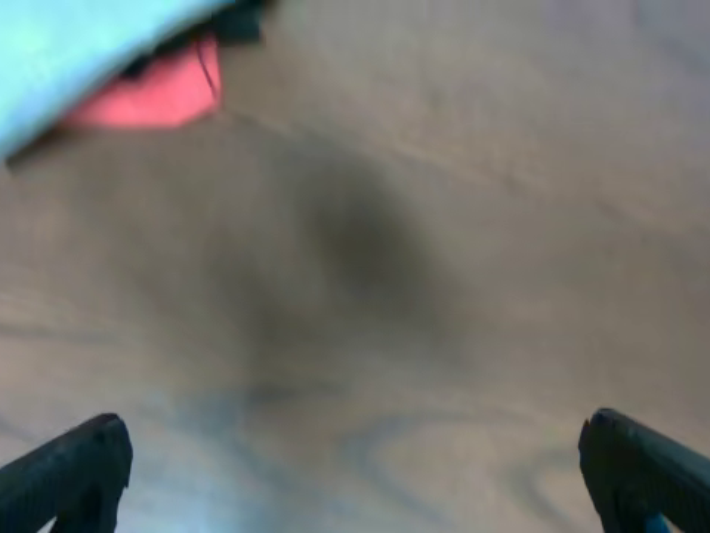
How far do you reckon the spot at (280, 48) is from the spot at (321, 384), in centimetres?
~28.0 cm

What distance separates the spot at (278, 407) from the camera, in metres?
~0.303 m

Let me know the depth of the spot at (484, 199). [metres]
~0.383 m

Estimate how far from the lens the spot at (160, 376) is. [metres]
~0.298 m

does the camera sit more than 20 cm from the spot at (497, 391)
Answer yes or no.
yes

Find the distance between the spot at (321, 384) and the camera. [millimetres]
~312 mm

